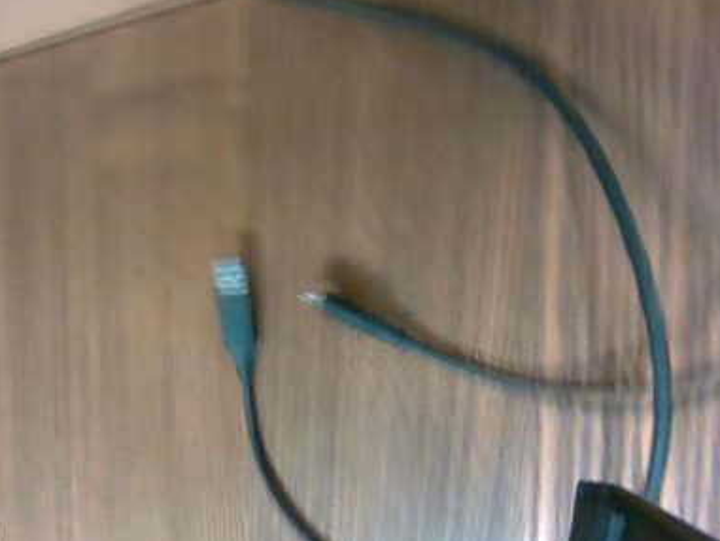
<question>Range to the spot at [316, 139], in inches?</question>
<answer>Approximately 9.2 inches</answer>
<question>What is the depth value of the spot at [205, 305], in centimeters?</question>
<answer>Approximately 26.7 centimeters</answer>
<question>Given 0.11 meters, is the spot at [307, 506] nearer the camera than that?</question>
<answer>No</answer>
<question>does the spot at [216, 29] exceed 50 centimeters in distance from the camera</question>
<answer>No</answer>
